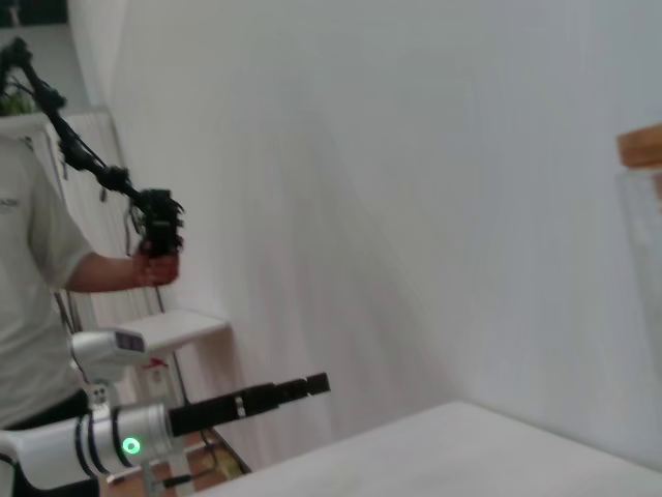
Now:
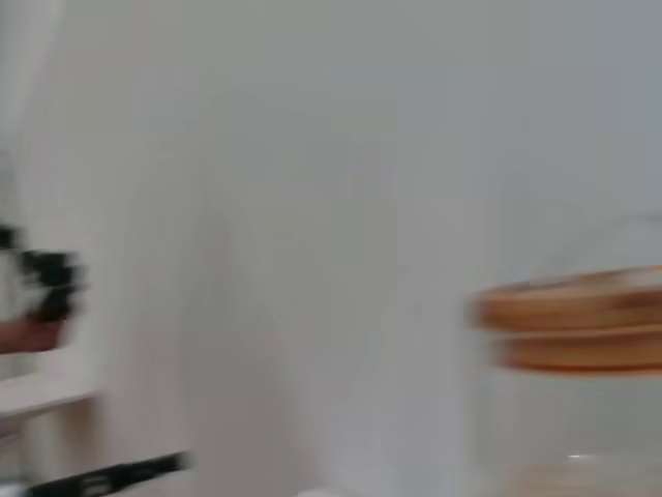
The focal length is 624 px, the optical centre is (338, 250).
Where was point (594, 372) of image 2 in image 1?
out of view
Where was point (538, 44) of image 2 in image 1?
out of view
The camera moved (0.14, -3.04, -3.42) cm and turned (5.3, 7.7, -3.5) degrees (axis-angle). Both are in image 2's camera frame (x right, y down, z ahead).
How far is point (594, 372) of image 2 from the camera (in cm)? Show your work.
Match in image 1: out of view, so can't triangulate
Depth ≈ 25.0 cm
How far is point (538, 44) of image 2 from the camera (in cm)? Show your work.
Match in image 1: out of view, so can't triangulate
Depth ≈ 32.2 cm
